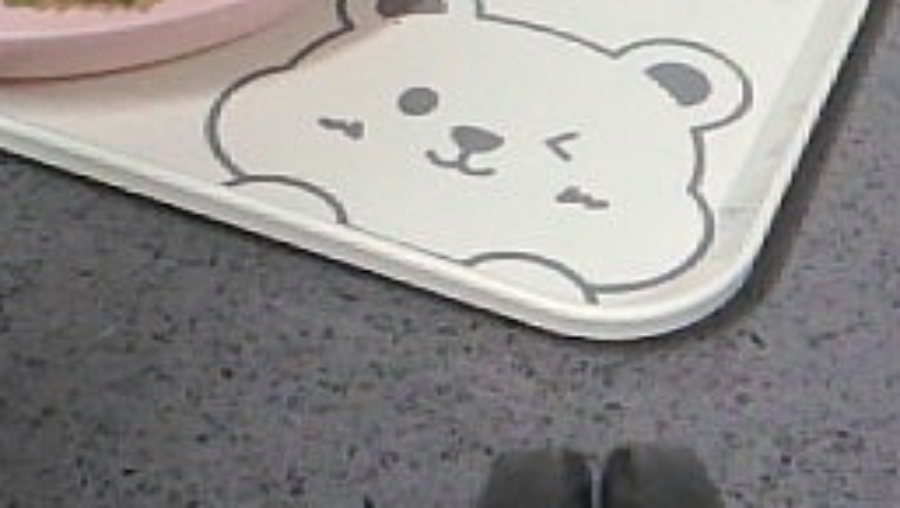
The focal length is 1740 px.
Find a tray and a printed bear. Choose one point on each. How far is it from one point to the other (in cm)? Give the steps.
Tray: pixel (544, 113), depth ≈ 40.7 cm
Printed bear: pixel (467, 131), depth ≈ 39.8 cm
Offset in the image plane ≈ 1.8 cm
Depth offset = 40.7 - 39.8 = 0.9 cm
Straight-line distance = √(offset in the image plane² + depth offset²) = √(1.8² + 0.9²) = 2.0 cm
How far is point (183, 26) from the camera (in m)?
0.39
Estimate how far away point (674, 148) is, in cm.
40.2
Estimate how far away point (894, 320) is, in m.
0.37
